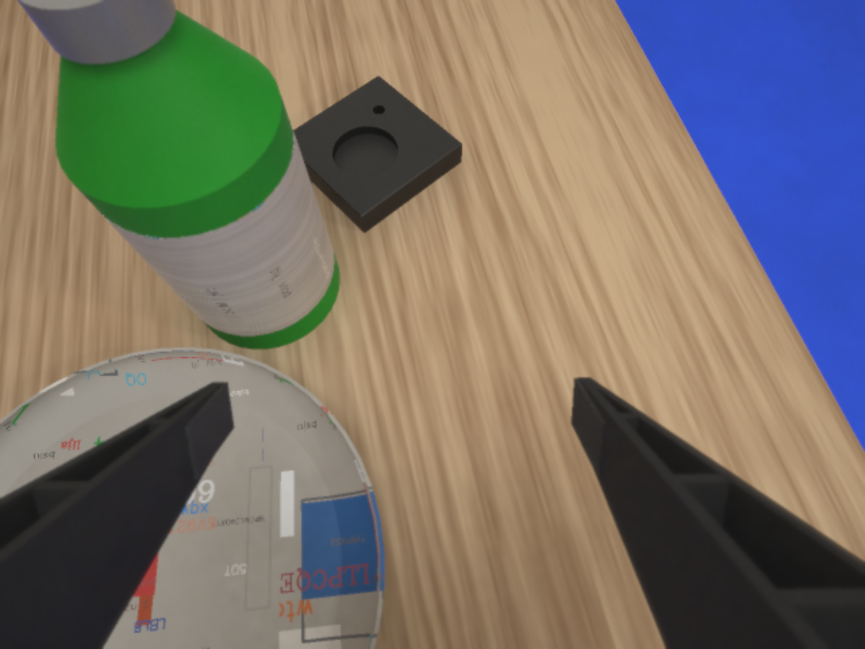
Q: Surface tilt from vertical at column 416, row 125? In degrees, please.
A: 90
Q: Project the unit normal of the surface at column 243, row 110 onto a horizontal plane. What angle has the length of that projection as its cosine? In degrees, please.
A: 34
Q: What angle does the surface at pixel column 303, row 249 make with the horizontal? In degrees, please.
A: 90
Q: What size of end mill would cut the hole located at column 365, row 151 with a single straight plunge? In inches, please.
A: 1.2
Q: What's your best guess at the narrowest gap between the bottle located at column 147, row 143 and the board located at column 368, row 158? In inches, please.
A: 0.7
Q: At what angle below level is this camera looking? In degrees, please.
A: 65
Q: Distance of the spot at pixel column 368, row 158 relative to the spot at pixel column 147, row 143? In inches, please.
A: 5.5
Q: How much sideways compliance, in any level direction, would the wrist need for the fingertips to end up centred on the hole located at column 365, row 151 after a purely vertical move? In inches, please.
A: 5.7
